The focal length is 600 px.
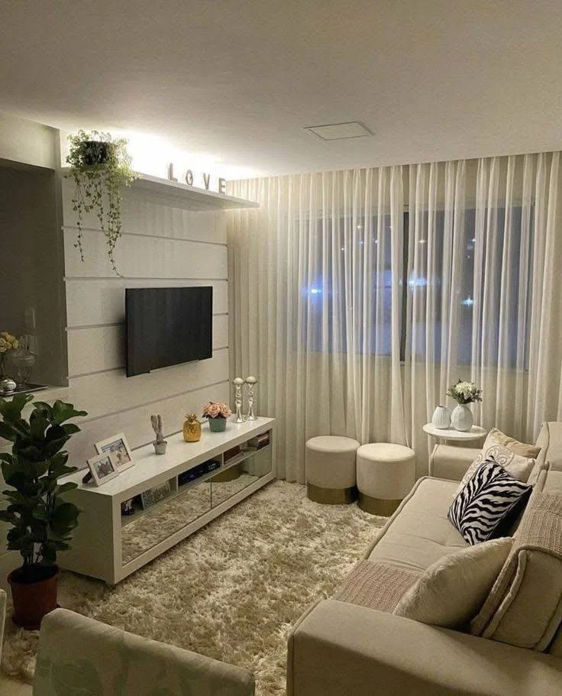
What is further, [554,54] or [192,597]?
[192,597]

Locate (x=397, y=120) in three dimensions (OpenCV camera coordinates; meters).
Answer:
(0.64, -1.24, 3.25)

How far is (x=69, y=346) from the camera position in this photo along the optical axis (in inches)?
143

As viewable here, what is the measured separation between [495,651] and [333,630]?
0.48m

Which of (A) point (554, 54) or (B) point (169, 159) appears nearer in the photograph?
(A) point (554, 54)

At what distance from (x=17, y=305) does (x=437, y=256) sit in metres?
2.98

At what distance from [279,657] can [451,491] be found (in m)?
1.48

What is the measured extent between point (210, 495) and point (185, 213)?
2.15 m

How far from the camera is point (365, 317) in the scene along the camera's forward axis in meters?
4.78

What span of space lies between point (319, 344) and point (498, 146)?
2.05m

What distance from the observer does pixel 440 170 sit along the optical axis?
4457 millimetres

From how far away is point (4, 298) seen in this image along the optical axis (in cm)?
377

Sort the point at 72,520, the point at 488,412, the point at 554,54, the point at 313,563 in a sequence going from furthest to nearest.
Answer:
1. the point at 488,412
2. the point at 313,563
3. the point at 72,520
4. the point at 554,54

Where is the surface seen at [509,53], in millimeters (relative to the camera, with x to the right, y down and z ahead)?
(881, -1136, 2293)

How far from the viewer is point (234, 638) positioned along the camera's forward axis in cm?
289

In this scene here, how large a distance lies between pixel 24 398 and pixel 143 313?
1221mm

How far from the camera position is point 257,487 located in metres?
4.86

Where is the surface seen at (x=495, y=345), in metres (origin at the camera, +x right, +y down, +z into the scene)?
(1.57, -0.02, 4.38)

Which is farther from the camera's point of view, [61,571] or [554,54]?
[61,571]

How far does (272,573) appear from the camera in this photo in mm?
3508

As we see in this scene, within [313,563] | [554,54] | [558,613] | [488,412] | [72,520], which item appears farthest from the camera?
[488,412]

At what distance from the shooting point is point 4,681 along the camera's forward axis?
2598 mm

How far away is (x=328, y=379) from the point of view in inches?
197
